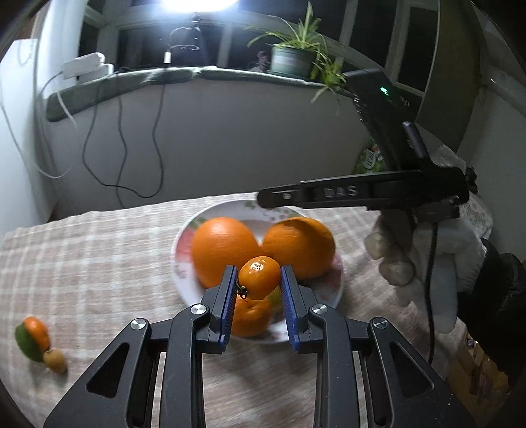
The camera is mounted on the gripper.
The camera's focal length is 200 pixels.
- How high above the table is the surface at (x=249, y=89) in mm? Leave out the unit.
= 146
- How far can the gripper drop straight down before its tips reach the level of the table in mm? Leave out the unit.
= 79
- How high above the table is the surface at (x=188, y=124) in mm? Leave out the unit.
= 45
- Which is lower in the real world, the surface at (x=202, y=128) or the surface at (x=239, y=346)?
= surface at (x=239, y=346)
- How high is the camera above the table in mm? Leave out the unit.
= 189
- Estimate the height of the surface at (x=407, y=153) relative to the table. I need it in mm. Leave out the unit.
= 172
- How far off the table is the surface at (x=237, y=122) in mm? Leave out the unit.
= 48
